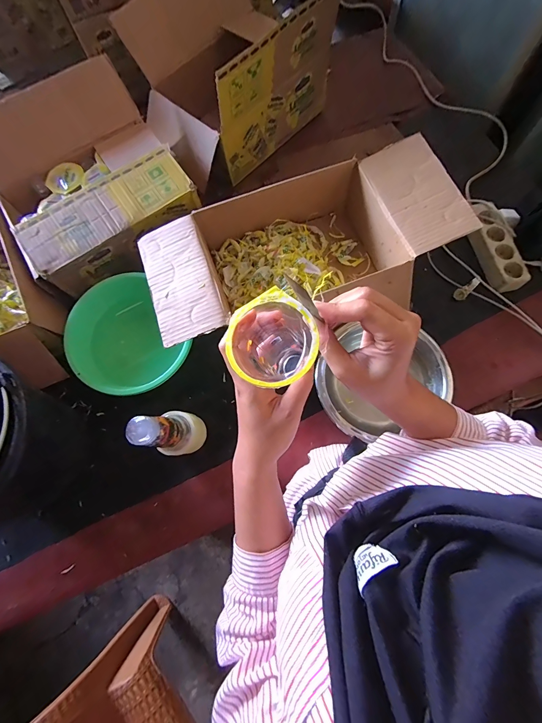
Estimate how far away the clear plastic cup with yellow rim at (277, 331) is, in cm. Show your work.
Endpoints: (274, 286), (274, 389)
Physical size ≈ 9.0 cm
Apparent size = 389 - 286 = 103 px
Focal length ≈ 310 px
Depth = focal length · physical size / apparent size = 310 · 9.0 / 103 = 27.1 cm
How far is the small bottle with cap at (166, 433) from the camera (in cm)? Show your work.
Endpoints: (125, 433), (207, 433)
Physical size ≈ 13.4 cm
Apparent size = 207 - 125 = 82 px
Depth = focal length · physical size / apparent size = 310 · 13.4 / 82 = 50.7 cm
